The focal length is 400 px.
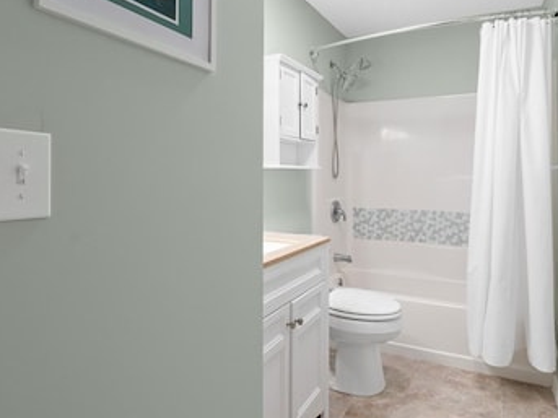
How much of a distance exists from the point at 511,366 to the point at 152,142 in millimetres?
2592

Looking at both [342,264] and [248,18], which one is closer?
[248,18]

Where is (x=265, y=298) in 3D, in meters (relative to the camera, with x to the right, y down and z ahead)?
(-0.04, 0.31, 1.47)

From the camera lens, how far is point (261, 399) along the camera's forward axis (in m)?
1.15

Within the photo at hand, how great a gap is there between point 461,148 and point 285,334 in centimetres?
219

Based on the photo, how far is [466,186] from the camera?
306cm

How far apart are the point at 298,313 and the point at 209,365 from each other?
0.80 meters

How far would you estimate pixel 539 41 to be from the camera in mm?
2048

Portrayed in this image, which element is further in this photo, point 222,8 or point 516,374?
point 516,374

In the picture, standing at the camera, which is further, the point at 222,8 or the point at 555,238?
the point at 555,238

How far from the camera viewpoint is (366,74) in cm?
323

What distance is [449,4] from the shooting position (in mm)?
2606

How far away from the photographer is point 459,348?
2735mm

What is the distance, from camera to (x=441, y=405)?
2.23 metres

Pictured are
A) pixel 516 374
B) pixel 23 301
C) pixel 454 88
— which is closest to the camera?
pixel 23 301

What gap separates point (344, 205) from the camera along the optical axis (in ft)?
11.0

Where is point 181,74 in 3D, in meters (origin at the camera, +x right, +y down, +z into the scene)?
(-0.20, -0.28, 0.81)

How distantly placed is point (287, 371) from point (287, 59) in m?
1.48

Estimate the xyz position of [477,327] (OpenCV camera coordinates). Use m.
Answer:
(1.12, 0.65, 2.35)

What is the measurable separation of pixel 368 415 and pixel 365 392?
0.20 metres

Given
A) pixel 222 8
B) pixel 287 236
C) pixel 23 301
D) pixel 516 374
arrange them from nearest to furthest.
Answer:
pixel 23 301 → pixel 222 8 → pixel 287 236 → pixel 516 374

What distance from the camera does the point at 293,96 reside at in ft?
7.14

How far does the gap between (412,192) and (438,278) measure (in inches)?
27.0
